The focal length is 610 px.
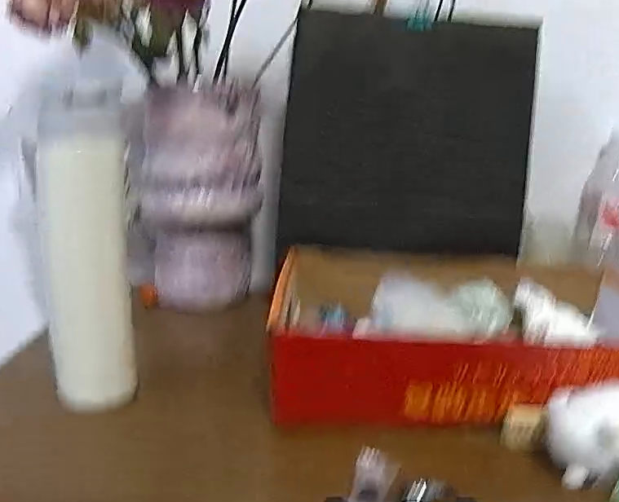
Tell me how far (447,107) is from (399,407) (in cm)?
33.8

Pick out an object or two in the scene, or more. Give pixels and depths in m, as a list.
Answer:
- orange-red box (446, 379): 0.376 m

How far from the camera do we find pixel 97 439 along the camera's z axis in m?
0.374

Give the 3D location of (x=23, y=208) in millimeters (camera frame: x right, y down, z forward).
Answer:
(-364, -67, 714)

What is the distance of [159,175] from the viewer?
0.619 m

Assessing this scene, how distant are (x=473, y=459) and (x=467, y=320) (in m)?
0.199

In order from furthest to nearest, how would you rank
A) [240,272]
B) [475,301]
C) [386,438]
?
[240,272] > [475,301] > [386,438]

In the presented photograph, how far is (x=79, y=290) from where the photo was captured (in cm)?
39.7

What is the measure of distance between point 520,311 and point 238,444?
336 millimetres

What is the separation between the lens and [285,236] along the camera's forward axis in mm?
626

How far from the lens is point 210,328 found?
588 millimetres

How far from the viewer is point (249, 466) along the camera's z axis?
1.136 feet

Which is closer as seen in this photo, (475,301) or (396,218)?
(475,301)

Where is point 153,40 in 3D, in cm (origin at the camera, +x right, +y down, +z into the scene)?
(-16.4, -22.0, 59.0)

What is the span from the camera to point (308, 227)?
0.623 m

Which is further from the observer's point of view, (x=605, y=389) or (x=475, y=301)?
(x=475, y=301)

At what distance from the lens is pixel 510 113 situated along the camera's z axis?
58.5cm

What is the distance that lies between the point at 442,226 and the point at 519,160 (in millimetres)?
106
